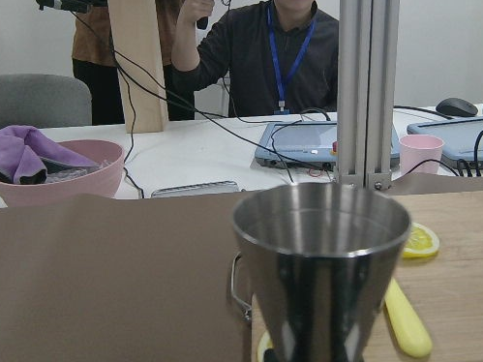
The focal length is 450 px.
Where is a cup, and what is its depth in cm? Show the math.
Location: (418, 148)
Endpoints: (400, 154), (440, 154)
Size in the image = 440 - 400 = 40 px
Real size: about 6.7 cm
Distance = focal length * real size / size in the image = 450 * 6.7 / 40 = 75.4 cm
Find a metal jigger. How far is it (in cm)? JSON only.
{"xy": [321, 245], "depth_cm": 13.8}
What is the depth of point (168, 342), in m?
0.34
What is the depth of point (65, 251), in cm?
45.9
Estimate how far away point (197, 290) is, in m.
0.40
